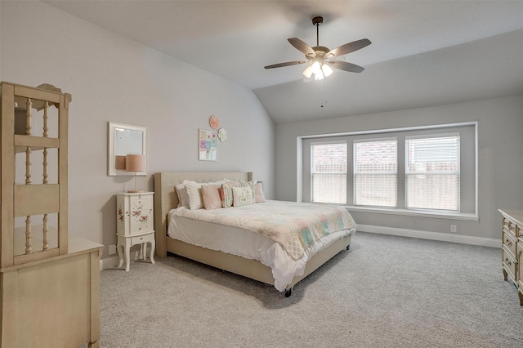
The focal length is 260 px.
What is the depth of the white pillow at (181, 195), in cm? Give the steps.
Edges: (181, 183), (185, 207)
Physical size: about 35.9 cm
Size in pixels = sqrt((185 - 181)^2 + (207 - 183)^2) = 24 px
Distance = focal length * physical size / size in pixels = 260 * 35.9 / 24 = 388.9 cm
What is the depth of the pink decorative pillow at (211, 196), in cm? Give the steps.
Edges: (211, 183), (211, 209)
Physical size: about 37.0 cm
Size in pixels = 209 - 183 = 26 px
Distance = focal length * physical size / size in pixels = 260 * 37.0 / 26 = 370.0 cm
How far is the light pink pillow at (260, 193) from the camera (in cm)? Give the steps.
Edges: (257, 182), (260, 202)
Physical size: about 37.1 cm
Size in pixels = sqrt((260 - 257)^2 + (202 - 182)^2) = 20 px
Distance = focal length * physical size / size in pixels = 260 * 37.1 / 20 = 482.3 cm
